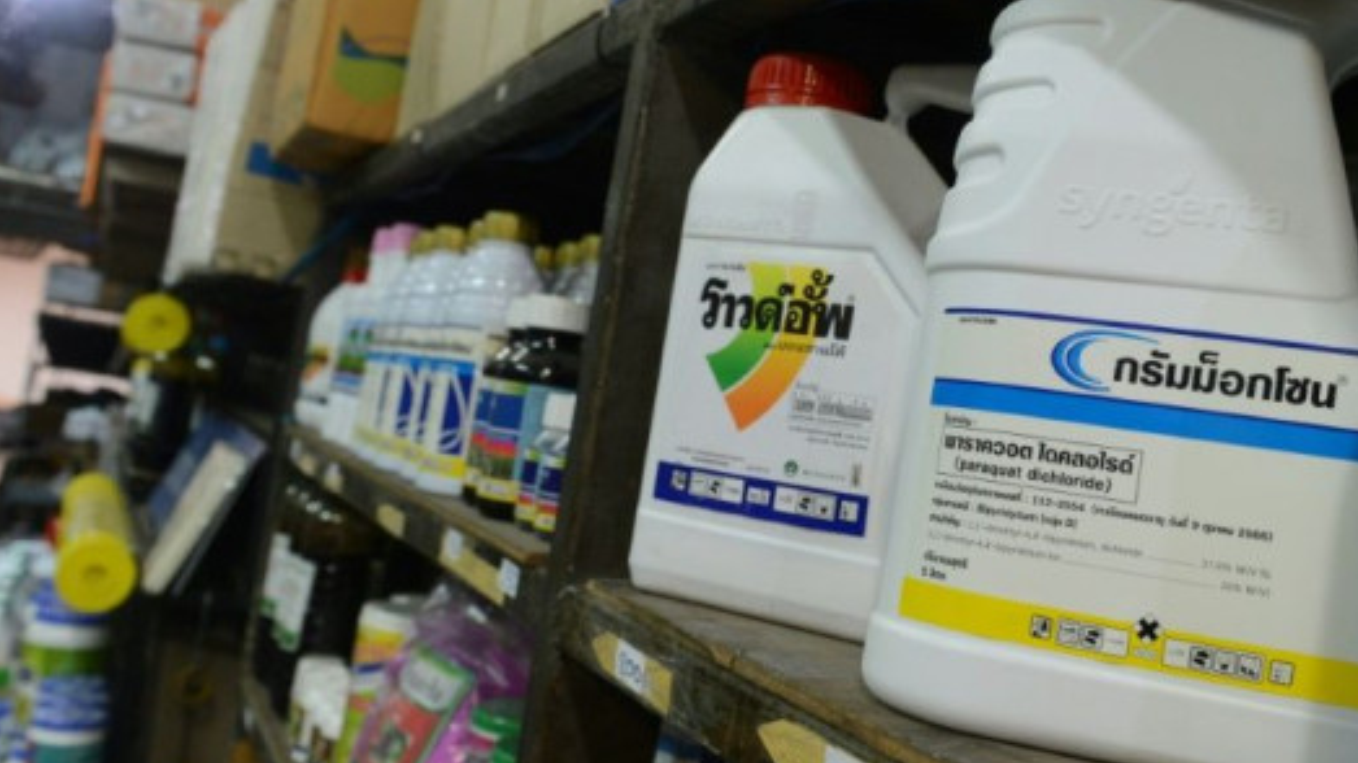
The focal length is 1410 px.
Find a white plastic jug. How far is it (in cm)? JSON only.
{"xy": [1182, 385], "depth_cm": 49.0}
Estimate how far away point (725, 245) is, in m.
0.693
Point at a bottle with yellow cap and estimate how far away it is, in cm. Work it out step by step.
Location: (471, 341)
Opposite edges: (427, 489), (510, 214)
Size in the image = √((510 - 427)² + (489 - 214)²) = 287 px
Actual size ≈ 21.3 cm
Depth = focal length × actual size / size in the image = 1410 × 21.3 / 287 = 104.6 cm
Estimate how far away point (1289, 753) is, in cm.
47.1
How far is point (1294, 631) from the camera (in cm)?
47.4
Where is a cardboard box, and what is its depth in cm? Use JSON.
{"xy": [357, 6], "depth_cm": 132.2}
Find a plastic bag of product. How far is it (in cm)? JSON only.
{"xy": [424, 743], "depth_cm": 101.0}
